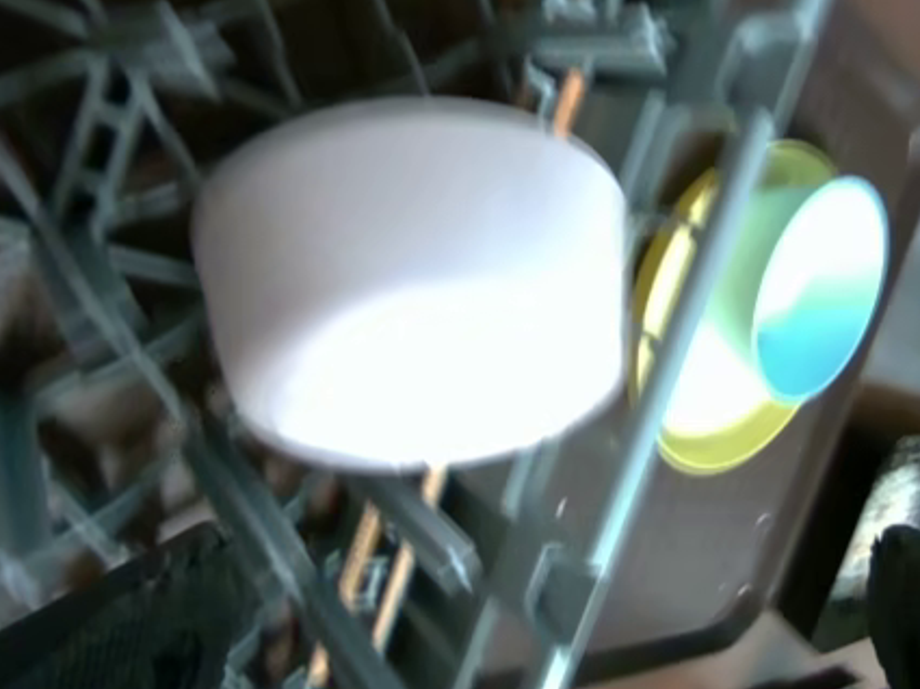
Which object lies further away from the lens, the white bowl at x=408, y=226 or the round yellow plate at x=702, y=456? round yellow plate
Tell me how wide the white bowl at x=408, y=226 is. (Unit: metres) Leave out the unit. 0.106
